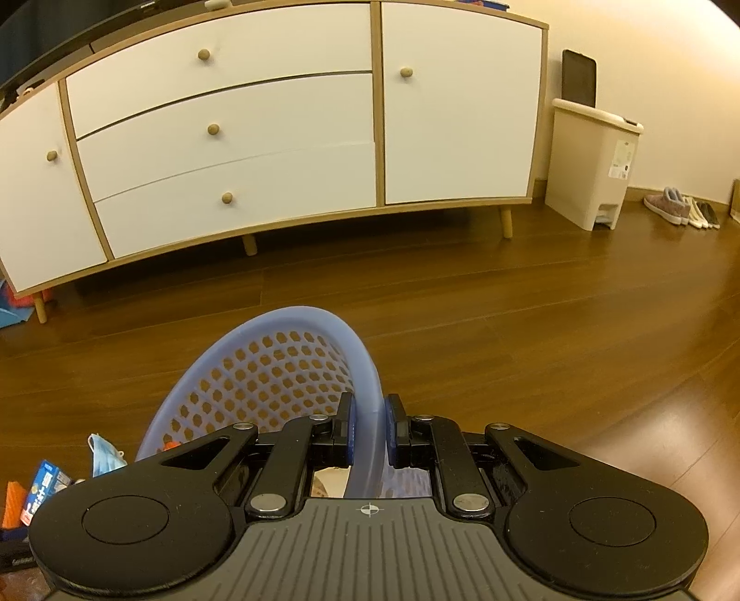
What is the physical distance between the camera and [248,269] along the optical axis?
0.723 metres

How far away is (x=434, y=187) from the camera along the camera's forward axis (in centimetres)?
66.2

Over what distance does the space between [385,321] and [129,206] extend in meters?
0.582

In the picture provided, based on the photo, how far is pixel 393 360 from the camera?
1.666ft

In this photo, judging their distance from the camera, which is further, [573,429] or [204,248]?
[204,248]

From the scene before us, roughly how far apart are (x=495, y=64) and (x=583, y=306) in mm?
533

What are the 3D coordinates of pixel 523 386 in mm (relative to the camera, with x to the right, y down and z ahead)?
(242, 107, 455)

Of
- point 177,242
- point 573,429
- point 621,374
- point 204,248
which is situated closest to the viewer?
point 573,429

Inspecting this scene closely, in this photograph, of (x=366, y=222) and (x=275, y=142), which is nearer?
(x=275, y=142)

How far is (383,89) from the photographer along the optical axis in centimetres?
51.5

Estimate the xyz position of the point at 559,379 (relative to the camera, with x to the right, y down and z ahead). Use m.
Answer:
(0.312, 0.102, 0.458)

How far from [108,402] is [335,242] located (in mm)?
607

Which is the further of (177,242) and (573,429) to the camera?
(177,242)

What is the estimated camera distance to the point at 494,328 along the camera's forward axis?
0.551 m

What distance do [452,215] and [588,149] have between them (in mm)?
480

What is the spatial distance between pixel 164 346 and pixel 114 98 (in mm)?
499

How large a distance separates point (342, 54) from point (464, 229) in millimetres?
538

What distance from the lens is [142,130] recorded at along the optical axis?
1.509ft

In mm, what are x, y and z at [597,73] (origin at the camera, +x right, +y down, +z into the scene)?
(766, -793, 670)

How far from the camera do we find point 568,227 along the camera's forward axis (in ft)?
2.824

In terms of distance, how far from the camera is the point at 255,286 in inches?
26.44

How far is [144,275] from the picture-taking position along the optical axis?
730mm

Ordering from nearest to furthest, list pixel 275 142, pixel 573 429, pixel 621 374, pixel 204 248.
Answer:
pixel 573 429
pixel 621 374
pixel 275 142
pixel 204 248
